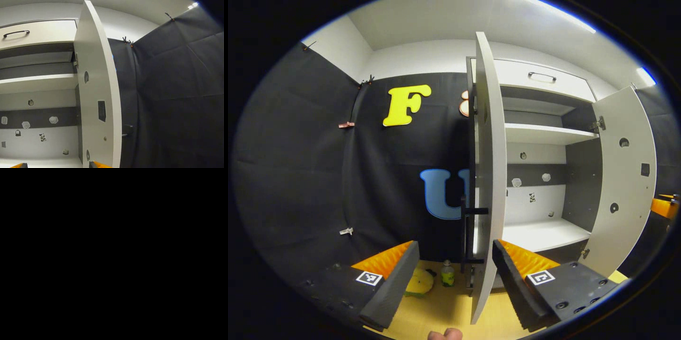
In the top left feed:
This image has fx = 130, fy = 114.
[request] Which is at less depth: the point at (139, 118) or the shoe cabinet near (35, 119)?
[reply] The shoe cabinet near (35, 119).
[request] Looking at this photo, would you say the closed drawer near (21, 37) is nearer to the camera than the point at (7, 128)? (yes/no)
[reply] Yes.
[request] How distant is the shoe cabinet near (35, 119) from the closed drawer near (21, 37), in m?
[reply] About 0.515 m.
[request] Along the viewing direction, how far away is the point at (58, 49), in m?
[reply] About 0.531 m.
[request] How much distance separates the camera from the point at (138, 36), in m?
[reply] About 1.474 m.
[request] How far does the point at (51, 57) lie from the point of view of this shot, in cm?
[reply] About 61.4 cm.
